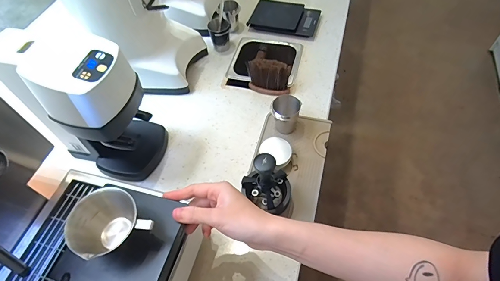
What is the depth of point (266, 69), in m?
0.676
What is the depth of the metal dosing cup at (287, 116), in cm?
62.8
